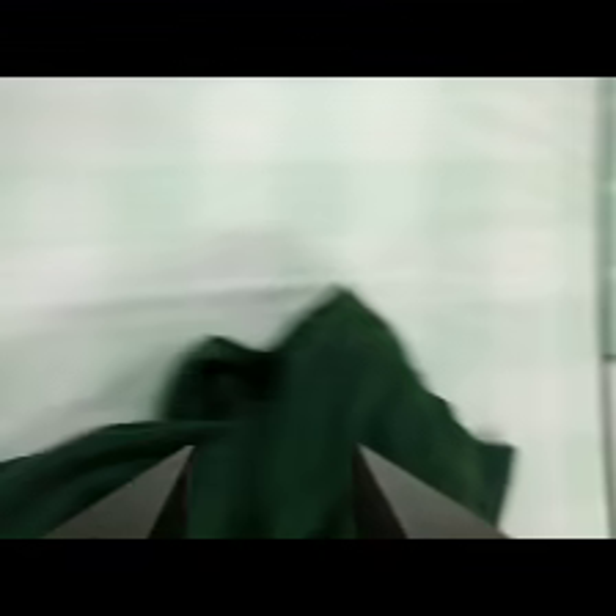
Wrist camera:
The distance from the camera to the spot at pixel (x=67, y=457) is 28.4 cm.
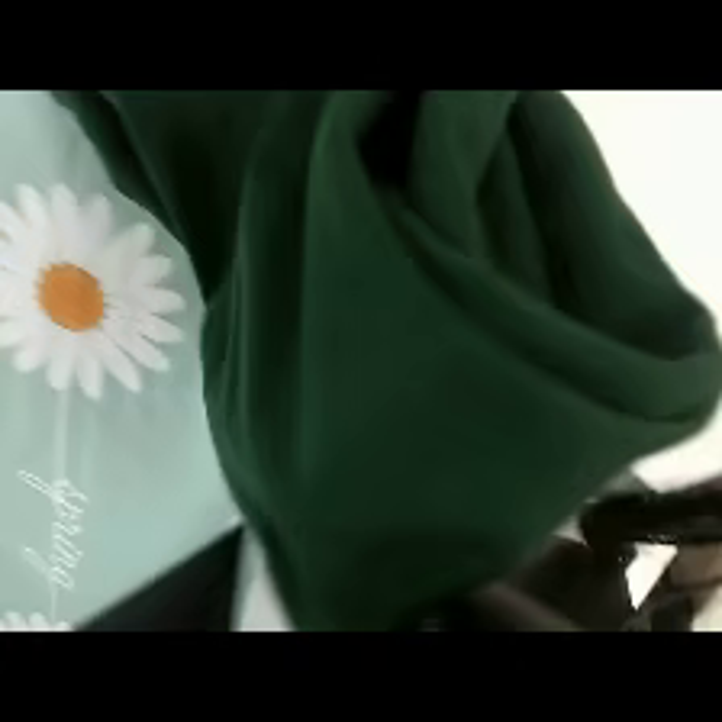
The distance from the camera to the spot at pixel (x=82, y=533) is 49.6 cm.
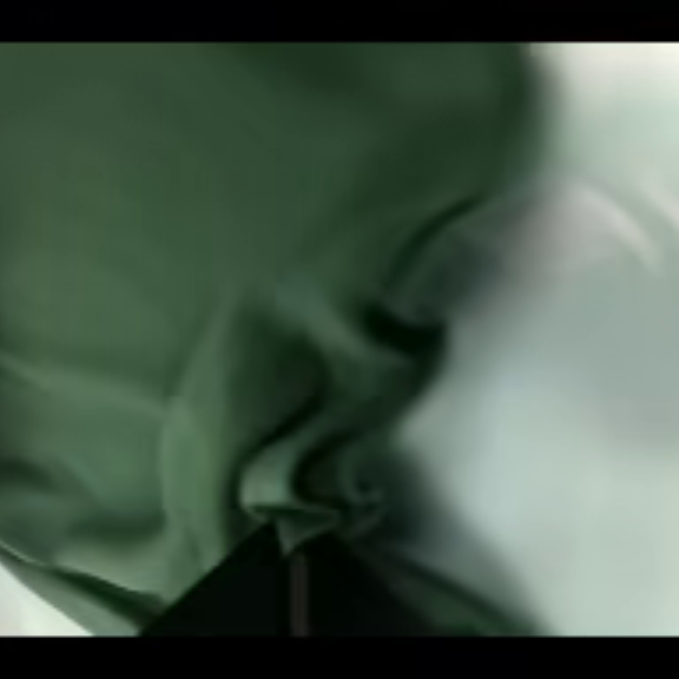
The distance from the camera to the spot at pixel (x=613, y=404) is 15.5 cm.
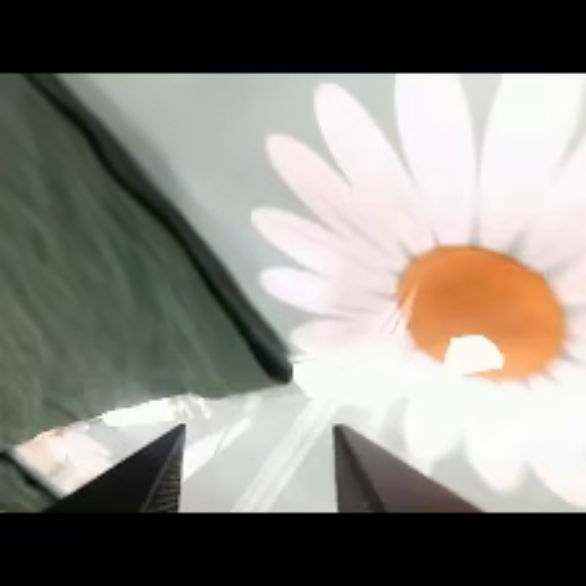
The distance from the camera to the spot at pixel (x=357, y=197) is 14.0 cm.
